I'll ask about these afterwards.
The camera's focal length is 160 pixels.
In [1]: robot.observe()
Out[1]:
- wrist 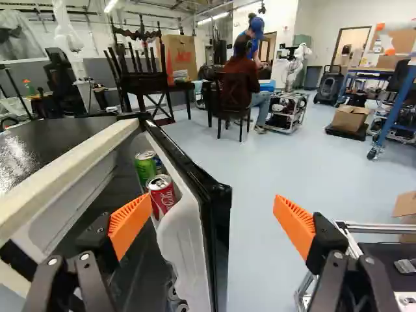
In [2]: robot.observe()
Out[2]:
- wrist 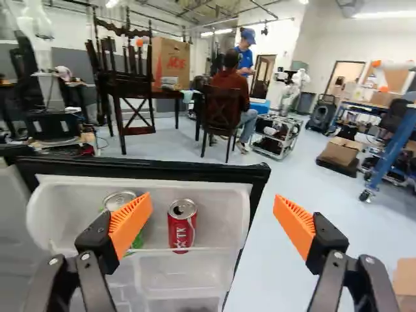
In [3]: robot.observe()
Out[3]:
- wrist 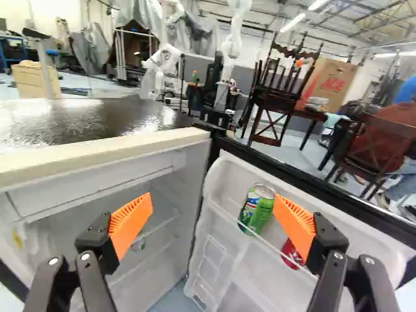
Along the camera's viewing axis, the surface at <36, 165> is 0.20 m out.
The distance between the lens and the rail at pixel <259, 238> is 0.35 m.
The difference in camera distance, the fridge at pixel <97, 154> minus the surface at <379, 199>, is -1.55 m.
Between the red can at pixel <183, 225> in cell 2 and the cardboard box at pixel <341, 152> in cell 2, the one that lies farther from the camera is the cardboard box.
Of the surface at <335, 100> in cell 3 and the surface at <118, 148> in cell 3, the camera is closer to the surface at <118, 148> in cell 3.
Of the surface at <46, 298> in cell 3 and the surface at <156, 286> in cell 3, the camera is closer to the surface at <46, 298> in cell 3.
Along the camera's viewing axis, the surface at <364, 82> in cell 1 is 3.55 m out.
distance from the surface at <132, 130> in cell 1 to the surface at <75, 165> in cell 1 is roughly 0.24 m
